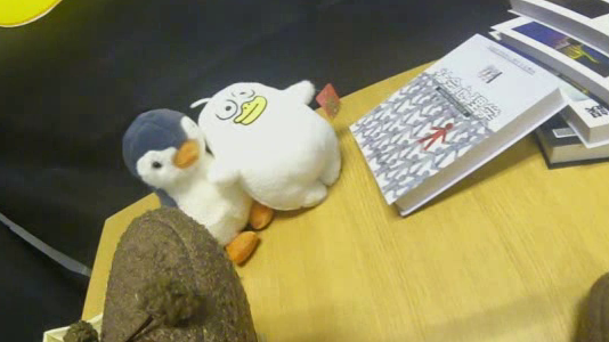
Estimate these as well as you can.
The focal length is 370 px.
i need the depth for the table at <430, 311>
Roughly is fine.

13 in.

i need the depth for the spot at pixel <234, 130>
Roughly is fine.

17 in.

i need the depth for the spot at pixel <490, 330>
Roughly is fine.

11 in.

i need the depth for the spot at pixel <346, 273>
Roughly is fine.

16 in.

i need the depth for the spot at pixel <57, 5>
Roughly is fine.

18 in.

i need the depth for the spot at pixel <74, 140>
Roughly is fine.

26 in.

